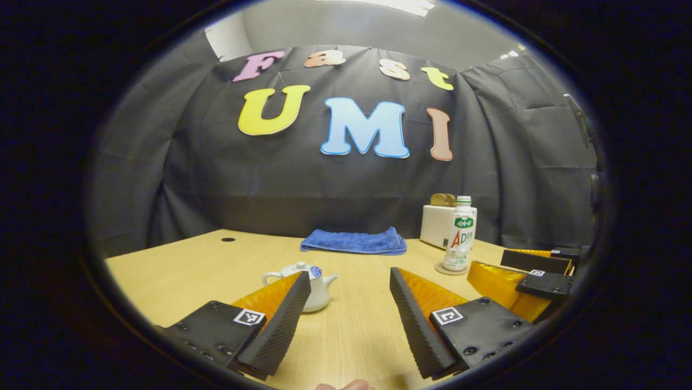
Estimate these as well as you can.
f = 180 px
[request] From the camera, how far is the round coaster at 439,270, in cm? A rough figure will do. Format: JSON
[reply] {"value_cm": 36}
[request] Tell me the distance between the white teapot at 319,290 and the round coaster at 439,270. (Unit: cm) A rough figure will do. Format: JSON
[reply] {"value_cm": 31}
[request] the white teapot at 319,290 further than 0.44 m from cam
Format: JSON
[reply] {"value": false}
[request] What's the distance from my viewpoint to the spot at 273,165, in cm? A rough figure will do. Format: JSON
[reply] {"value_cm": 65}
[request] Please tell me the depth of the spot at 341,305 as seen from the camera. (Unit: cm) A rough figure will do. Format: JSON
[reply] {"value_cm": 25}
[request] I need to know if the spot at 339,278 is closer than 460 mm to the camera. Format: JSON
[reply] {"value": true}
